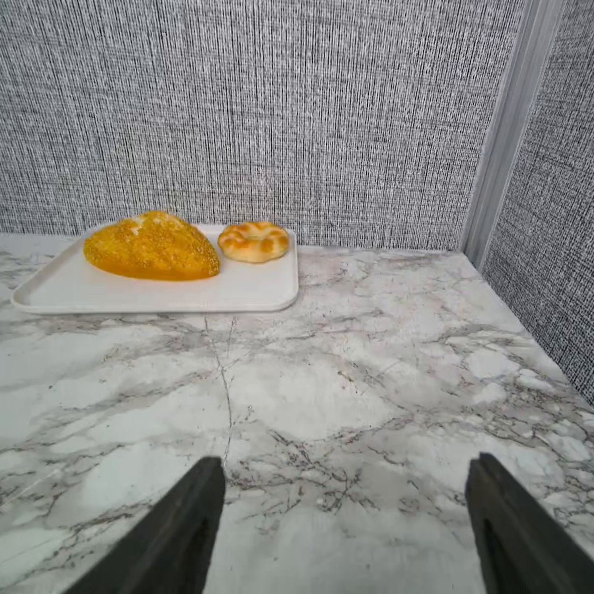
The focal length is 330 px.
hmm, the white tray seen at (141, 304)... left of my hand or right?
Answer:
Should be left.
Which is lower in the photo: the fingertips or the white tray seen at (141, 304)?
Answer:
The fingertips are lower in the photo.
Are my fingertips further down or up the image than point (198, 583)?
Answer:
The fingertips are further up in the image.
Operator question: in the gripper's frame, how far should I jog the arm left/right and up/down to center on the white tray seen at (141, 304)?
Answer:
Move 0.238 meters left and 0.098 meters down.
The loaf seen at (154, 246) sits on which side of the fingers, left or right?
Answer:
Should be left.
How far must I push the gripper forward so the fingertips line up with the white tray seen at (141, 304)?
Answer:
That'd be 0.270 meters.
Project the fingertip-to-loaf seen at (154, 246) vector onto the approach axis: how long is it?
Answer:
Approximately 0.322 meters.
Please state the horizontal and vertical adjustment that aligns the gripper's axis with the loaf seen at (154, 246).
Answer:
The gripper should go 0.239 meters left and 0.052 meters down.
